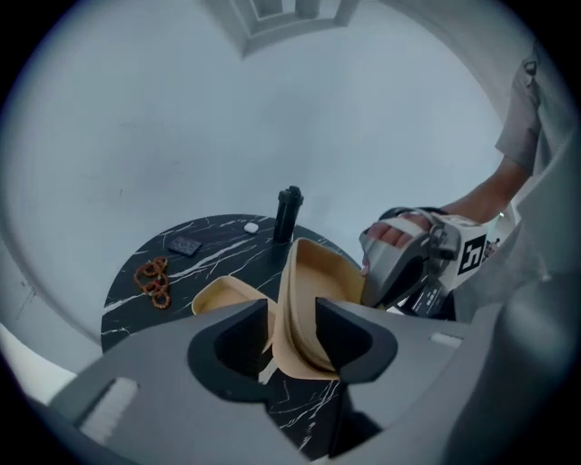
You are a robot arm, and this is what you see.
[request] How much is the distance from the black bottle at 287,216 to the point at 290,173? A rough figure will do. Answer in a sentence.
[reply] Measured point to point, the black bottle at 287,216 and the point at 290,173 are 15 inches apart.
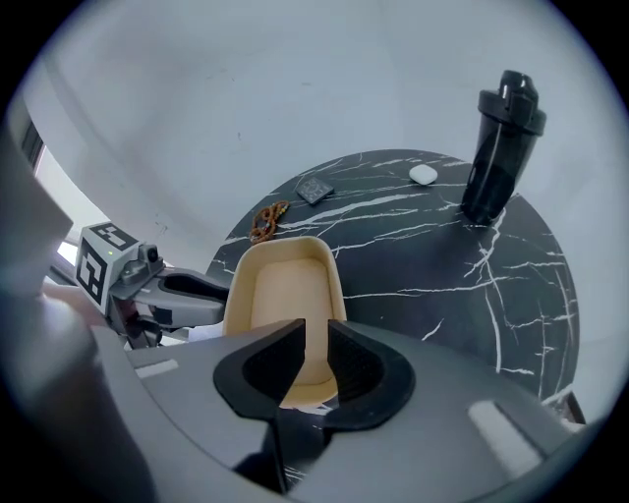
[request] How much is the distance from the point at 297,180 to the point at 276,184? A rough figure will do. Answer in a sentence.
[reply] Measured point to point, the point at 297,180 and the point at 276,184 are 3 inches apart.
